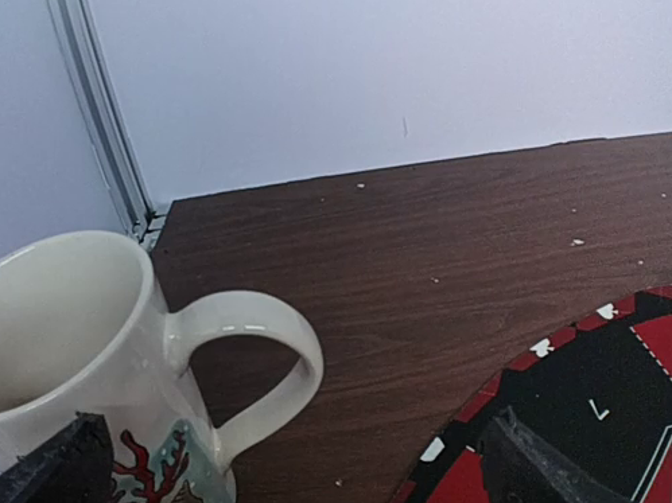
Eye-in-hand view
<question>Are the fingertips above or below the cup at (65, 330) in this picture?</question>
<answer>Below</answer>
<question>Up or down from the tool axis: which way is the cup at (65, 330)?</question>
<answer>down</answer>
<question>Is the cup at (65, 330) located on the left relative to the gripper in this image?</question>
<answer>Yes</answer>
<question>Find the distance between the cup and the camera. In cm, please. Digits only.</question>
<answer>16.9</answer>
